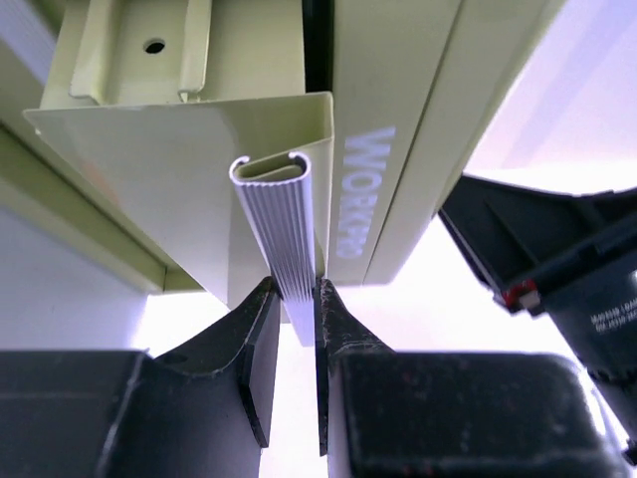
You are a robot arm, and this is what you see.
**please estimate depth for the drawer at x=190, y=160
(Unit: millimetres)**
83

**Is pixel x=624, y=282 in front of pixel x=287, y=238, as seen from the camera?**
no

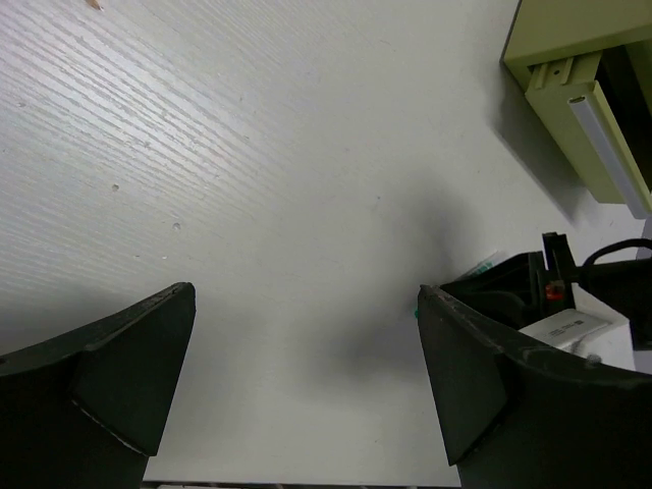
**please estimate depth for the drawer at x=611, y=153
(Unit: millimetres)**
366

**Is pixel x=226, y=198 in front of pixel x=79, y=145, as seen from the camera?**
no

